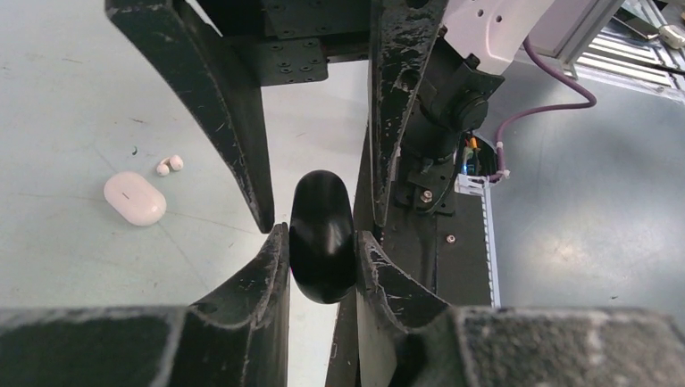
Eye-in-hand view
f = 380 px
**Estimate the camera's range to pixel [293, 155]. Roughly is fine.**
The camera sees pixel [293, 155] at a depth of 456 millimetres.

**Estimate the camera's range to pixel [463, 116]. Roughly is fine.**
The camera sees pixel [463, 116] at a depth of 377 millimetres.

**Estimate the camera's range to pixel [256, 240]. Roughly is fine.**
The camera sees pixel [256, 240] at a depth of 386 millimetres.

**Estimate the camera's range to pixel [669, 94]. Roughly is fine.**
The camera sees pixel [669, 94] at a depth of 680 millimetres.

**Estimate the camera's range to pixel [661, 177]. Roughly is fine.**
The camera sees pixel [661, 177] at a depth of 547 millimetres.

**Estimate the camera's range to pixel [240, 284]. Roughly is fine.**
The camera sees pixel [240, 284] at a depth of 90 millimetres.

